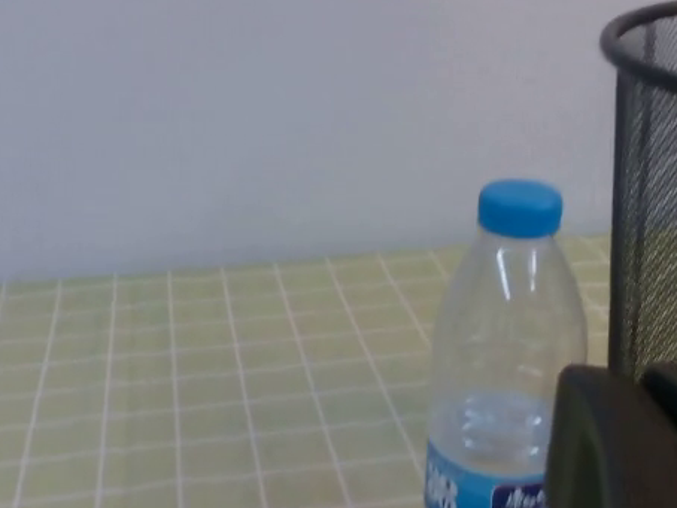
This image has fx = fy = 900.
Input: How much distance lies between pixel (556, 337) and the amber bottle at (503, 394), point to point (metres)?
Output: Approx. 0.032 m
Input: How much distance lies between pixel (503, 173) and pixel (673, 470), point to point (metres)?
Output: Approx. 0.742 m
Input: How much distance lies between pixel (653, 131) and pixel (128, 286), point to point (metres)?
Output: Approx. 0.502 m
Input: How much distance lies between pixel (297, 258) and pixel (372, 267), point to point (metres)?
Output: Approx. 0.069 m
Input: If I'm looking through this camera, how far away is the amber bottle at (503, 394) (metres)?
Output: Approx. 0.374 m
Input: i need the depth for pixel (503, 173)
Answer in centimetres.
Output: Approx. 81.3 cm
